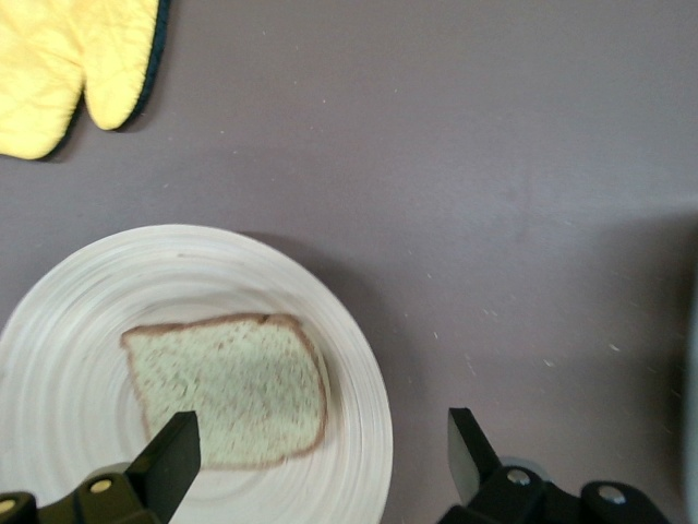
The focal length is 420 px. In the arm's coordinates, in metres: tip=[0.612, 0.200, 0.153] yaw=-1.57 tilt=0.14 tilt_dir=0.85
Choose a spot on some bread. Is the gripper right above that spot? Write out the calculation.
Bread: pixel (229, 381)
Spot straight below the gripper: (353, 347)
Error right in the image ≈ -0.090 m
Error up in the image ≈ -0.027 m
Image right, in the arm's axes = (cos(yaw), sin(yaw)) = (cos(-1.57), sin(-1.57)) = (0.001, -1.000)
Image up, in the arm's axes = (-sin(yaw), cos(yaw)) = (1.000, 0.001)
Move = error right × image right + error up × image up = -0.090 × (0.001, -1.000) + (-0.027) × (1.000, 0.001) = (-0.027, 0.090) m
Target = tip + move = (0.612, 0.200) + (-0.027, 0.090) = (0.585, 0.290) m
Distance to move = √((-0.027)² + 0.090²) = 0.094 m
Lined up (within 0.02 m)? 0.094 ≥ 0.02, so no
